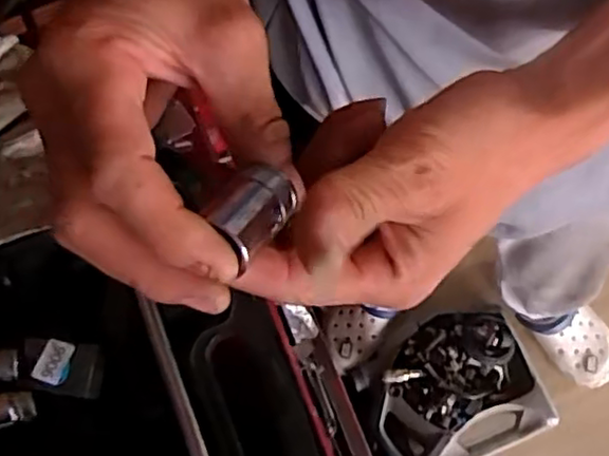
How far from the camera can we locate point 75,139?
22.1 centimetres

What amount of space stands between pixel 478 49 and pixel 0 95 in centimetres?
39.3

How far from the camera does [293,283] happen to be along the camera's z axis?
24.2 cm

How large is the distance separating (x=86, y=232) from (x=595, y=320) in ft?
3.825

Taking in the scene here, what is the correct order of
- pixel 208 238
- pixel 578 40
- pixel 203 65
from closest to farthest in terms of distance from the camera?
pixel 208 238 < pixel 203 65 < pixel 578 40

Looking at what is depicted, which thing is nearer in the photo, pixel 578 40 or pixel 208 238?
pixel 208 238

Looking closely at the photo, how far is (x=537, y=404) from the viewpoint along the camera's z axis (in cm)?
113.3

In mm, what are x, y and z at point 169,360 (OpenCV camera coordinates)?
(-95, 96, 510)

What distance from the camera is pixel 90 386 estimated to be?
51.3cm

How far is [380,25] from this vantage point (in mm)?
377

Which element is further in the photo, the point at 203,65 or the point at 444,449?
the point at 444,449

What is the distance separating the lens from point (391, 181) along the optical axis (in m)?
0.223

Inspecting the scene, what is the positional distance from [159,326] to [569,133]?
14.01 inches

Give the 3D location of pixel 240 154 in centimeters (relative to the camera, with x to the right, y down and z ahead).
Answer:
(-2.1, -2.6, 24.5)

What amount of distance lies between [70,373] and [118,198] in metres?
0.347

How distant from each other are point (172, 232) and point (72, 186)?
0.038 m

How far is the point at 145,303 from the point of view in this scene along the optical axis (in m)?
0.526

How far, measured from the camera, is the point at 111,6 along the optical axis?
22.3 centimetres

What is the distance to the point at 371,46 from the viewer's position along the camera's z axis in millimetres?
406

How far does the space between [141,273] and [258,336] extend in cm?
30.3

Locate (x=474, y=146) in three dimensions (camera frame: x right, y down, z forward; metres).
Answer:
(0.058, -0.028, 0.231)

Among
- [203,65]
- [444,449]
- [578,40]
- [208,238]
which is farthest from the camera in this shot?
[444,449]
